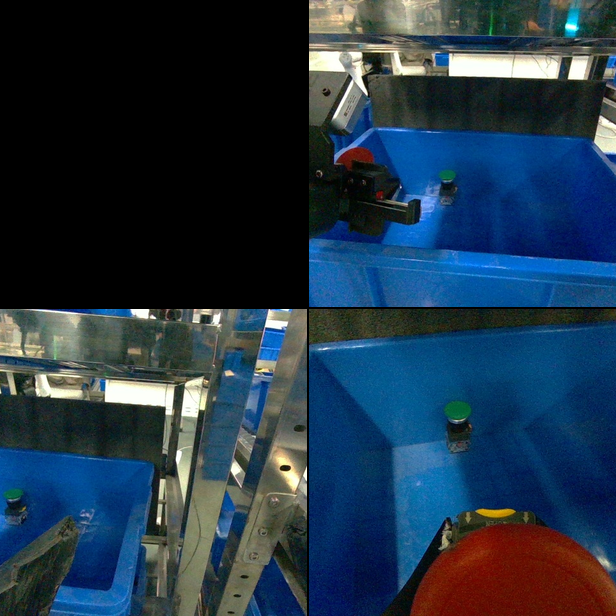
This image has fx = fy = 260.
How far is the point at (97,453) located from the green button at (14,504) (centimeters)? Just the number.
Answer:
20.8
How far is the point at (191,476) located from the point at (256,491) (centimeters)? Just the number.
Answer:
8.7
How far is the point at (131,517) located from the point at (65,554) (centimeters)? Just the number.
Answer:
26.2
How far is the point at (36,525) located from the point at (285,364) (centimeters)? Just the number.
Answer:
54.7
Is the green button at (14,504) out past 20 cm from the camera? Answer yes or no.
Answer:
Yes
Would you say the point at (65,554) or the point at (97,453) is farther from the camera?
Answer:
point at (97,453)
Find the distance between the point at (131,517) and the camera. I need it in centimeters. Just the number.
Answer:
34.9
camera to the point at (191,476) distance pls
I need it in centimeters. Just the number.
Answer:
29.6
